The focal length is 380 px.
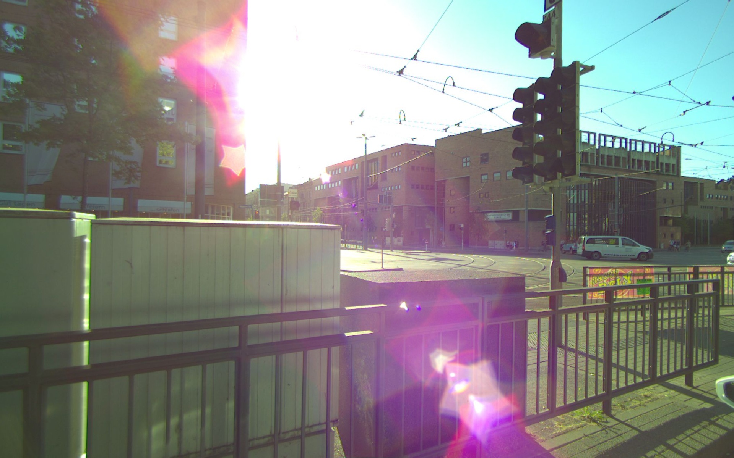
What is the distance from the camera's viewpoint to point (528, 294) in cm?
1039

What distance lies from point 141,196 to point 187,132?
14302 millimetres

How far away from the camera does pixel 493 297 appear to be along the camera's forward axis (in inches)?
379

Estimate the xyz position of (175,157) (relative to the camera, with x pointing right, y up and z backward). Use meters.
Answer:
(-13.17, 4.82, -25.55)

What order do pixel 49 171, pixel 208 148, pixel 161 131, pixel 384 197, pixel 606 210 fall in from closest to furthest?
pixel 161 131, pixel 49 171, pixel 208 148, pixel 384 197, pixel 606 210

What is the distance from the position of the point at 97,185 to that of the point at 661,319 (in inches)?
1103

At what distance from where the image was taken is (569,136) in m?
4.56

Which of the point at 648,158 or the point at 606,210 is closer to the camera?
the point at 606,210

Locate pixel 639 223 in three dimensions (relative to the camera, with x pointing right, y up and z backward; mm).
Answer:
(49046, 1537, -68390)

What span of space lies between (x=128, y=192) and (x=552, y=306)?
25.4 m

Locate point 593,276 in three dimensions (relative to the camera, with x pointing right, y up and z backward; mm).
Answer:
(4325, -829, -7261)

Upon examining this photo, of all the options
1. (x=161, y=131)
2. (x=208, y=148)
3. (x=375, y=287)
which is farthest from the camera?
(x=208, y=148)

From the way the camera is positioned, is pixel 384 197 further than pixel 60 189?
Yes

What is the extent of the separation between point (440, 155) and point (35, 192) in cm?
6514

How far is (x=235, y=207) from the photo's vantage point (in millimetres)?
27370

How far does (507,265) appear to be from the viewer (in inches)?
766

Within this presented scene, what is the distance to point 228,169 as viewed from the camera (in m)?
27.1

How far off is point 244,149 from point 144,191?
7.11 m

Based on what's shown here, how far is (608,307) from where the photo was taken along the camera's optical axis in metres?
7.39

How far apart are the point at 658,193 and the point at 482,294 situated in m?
85.1

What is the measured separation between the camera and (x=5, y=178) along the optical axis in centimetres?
2133

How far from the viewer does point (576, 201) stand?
214 ft
